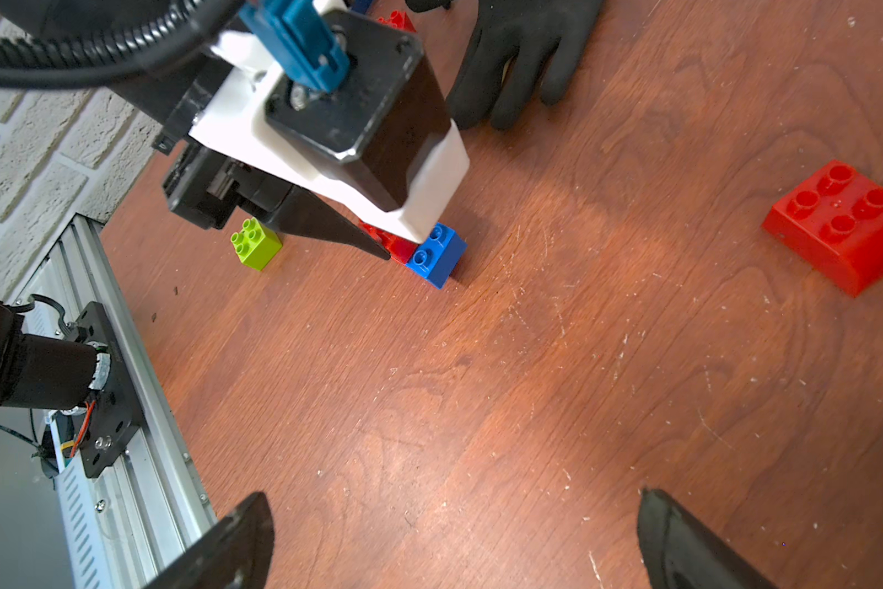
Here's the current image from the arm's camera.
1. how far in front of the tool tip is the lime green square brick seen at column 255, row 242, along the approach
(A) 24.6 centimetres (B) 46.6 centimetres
A
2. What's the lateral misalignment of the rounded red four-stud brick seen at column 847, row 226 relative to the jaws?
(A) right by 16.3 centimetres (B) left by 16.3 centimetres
A
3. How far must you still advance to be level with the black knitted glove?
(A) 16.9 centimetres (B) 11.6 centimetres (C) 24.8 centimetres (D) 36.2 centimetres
C
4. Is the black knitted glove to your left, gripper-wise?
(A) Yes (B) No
B
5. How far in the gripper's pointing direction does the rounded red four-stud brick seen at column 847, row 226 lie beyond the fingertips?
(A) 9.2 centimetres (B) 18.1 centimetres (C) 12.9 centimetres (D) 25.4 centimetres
A
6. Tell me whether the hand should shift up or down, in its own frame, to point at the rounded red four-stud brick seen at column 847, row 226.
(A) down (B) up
B
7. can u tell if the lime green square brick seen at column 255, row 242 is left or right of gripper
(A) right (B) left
B
